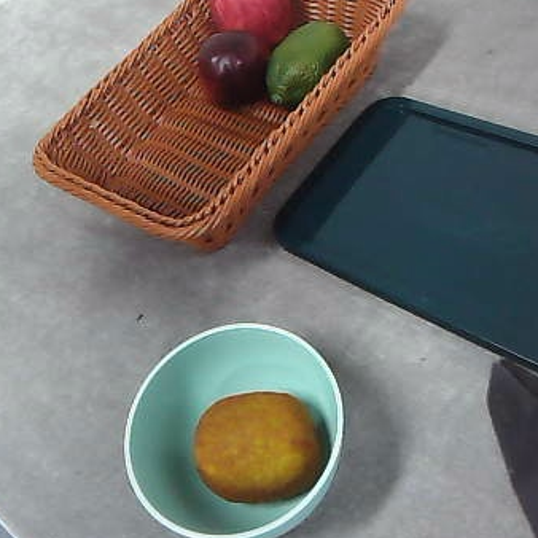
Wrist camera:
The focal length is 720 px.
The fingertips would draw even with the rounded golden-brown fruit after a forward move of 0.210 m.
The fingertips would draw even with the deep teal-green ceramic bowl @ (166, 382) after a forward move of 0.257 m.
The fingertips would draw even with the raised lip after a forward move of 0.273 m.
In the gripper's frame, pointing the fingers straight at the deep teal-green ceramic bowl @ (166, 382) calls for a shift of 0.035 m left and 0.177 m down.
